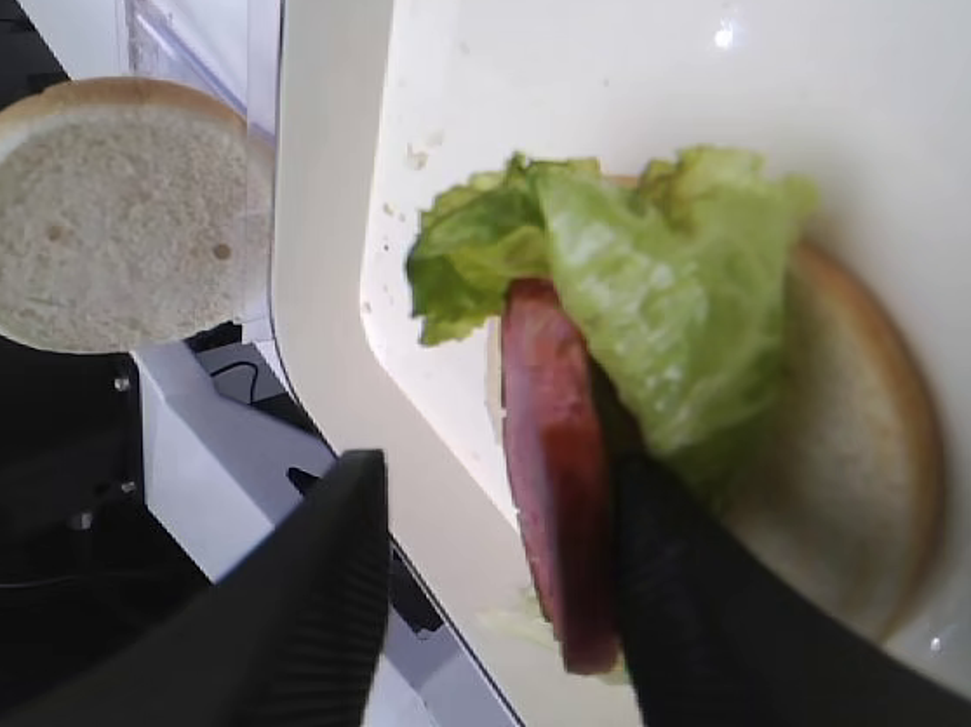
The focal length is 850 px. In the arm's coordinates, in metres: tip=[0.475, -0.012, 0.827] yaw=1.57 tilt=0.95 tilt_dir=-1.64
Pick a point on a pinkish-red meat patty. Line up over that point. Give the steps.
Pinkish-red meat patty: pixel (554, 486)
Where the gripper would land: (734, 422)
Gap right in the picture ≈ 0.007 m (measured in the arm's xy plane; from this camera angle, the point appears left of the landing spot)
Gap up in the picture ≈ 0.007 m (measured in the arm's xy plane; from this camera angle, the point appears below the landing spot)
Picture right, in the arm's axes = (cos(yaw), sin(yaw)) = (cos(1.57), sin(1.57)) = (0.001, 1.000)
Picture up, in the arm's axes = (-sin(yaw), cos(yaw)) = (-1.000, 0.001)
Move = gap right * picture right + gap up * picture up = 0.007 * (0.001, 1.000) + 0.007 * (-1.000, 0.001) = (-0.007, 0.007) m
Target = tip + move = (0.475, -0.012) + (-0.007, 0.007) = (0.468, -0.005) m
Distance to move = sqrt((-0.007)^2 + 0.007^2) = 0.010 m
Lined up already (within 0.02 m)? 0.010 < 0.02, so yes
